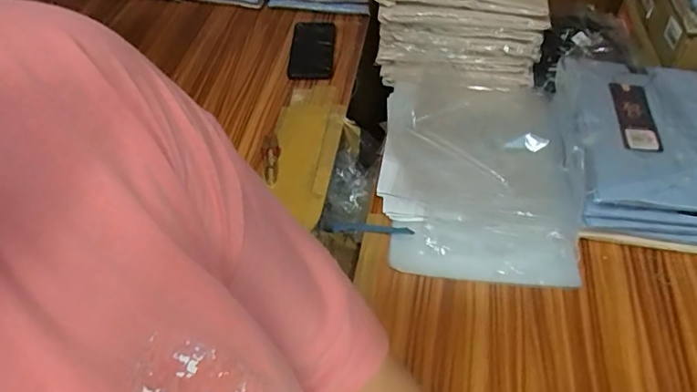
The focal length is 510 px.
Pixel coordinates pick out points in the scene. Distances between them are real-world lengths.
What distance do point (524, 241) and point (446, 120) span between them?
0.20 metres

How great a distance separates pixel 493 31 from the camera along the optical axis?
31.36 inches

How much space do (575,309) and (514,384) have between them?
121mm

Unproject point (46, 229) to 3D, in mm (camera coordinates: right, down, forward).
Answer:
(-108, 12, 183)

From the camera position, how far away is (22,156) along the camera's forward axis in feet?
0.60

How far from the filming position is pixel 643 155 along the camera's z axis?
0.62 m

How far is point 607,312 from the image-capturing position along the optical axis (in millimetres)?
615

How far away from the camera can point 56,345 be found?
6.97 inches

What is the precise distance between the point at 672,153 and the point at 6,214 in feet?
2.23

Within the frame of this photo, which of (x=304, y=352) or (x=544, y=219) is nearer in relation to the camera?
(x=304, y=352)

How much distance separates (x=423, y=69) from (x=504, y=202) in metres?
0.34

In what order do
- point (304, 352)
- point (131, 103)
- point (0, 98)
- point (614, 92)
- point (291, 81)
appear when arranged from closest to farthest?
1. point (0, 98)
2. point (131, 103)
3. point (304, 352)
4. point (614, 92)
5. point (291, 81)

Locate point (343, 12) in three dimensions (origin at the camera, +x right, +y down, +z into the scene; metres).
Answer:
(-0.010, -0.383, 1.065)

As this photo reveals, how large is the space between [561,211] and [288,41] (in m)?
0.70

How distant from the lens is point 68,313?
0.18 m

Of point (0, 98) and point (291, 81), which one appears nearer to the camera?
point (0, 98)

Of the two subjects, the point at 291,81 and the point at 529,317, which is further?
the point at 291,81

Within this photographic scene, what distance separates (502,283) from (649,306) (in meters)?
0.17

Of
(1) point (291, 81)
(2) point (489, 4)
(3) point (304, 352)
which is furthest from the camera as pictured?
(1) point (291, 81)

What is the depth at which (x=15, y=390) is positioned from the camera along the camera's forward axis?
0.559 ft

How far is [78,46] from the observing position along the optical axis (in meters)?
0.20

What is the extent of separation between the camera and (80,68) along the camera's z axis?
19.9 centimetres

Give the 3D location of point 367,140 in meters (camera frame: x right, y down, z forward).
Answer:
(0.031, -0.092, 0.850)
